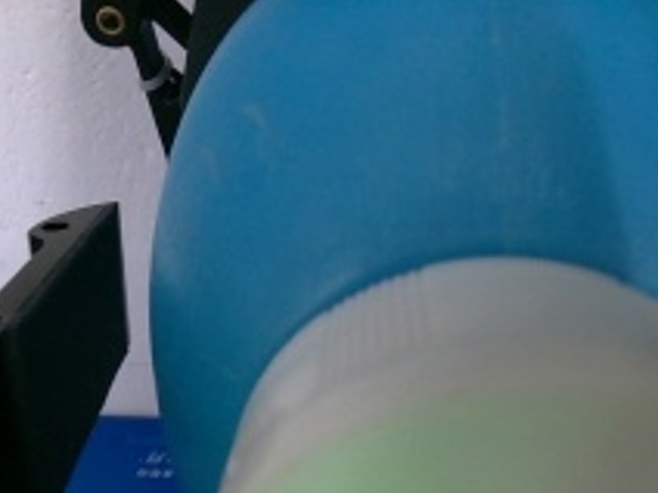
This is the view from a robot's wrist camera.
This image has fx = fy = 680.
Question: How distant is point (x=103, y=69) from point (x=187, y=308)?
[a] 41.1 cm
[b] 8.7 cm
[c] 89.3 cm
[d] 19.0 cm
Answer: [d] 19.0 cm

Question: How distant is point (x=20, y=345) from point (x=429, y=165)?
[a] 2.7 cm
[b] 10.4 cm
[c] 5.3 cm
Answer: [c] 5.3 cm

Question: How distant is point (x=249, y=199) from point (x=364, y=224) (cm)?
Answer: 1.2 cm

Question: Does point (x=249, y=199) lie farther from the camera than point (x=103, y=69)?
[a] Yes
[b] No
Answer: [b] No

